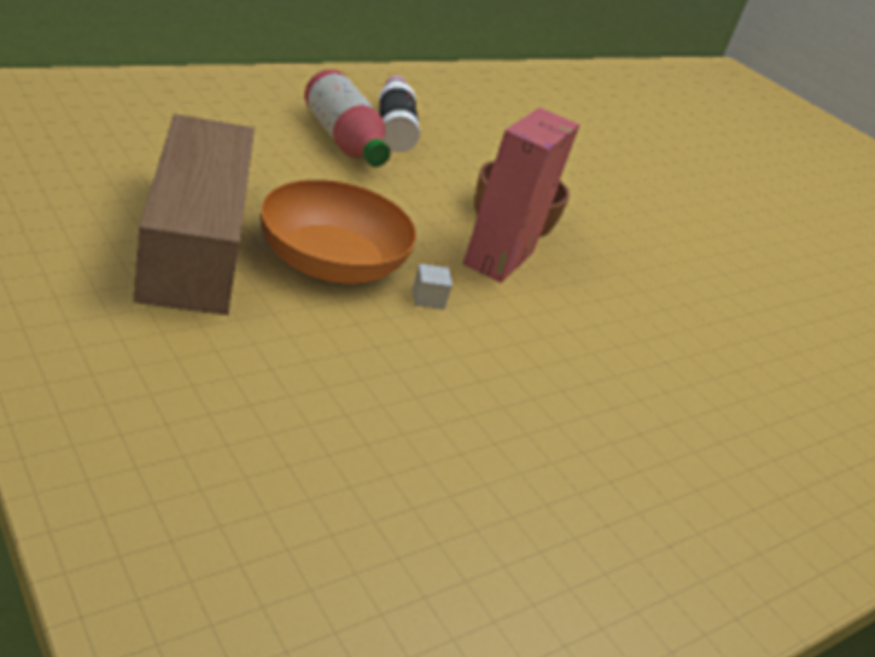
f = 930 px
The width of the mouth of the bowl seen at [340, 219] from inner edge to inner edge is 0.147 m.
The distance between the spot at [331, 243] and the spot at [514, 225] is 0.179 m.
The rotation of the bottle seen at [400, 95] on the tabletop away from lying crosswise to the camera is 86°.
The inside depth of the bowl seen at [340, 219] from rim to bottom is 0.037 m.
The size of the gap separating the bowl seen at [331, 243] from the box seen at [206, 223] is 0.016 m.
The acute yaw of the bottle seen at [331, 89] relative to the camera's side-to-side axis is 63°.
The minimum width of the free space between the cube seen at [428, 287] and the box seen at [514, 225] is 0.061 m.
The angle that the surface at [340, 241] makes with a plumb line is 90°.
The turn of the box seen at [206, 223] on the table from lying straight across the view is 84°.
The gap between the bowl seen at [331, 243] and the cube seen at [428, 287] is 0.012 m.
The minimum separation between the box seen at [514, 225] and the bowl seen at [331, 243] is 0.060 m.
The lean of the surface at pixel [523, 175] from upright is 1°.
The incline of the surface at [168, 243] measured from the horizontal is 89°.
